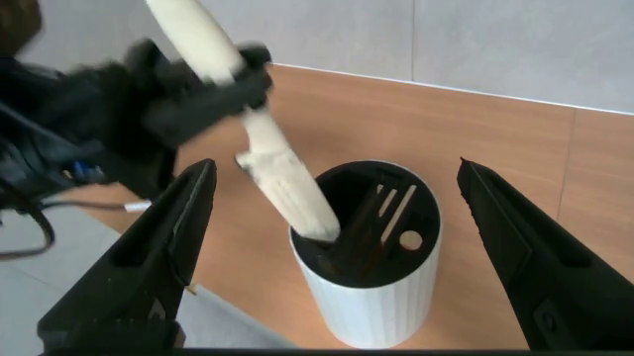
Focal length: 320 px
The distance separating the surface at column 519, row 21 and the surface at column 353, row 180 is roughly 44.0 centimetres.
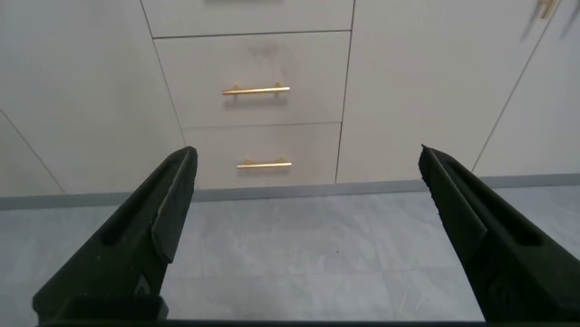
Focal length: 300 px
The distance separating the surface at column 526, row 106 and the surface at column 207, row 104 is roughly 80.9 centimetres.
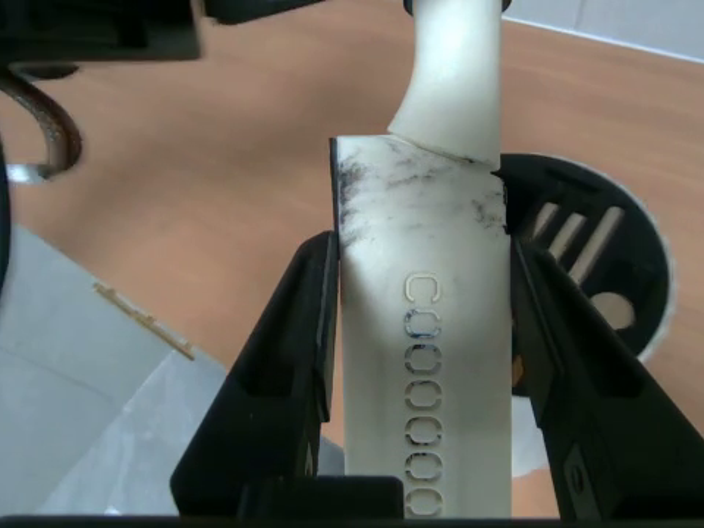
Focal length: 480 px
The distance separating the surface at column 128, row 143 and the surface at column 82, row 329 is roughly 55.2 centimetres.
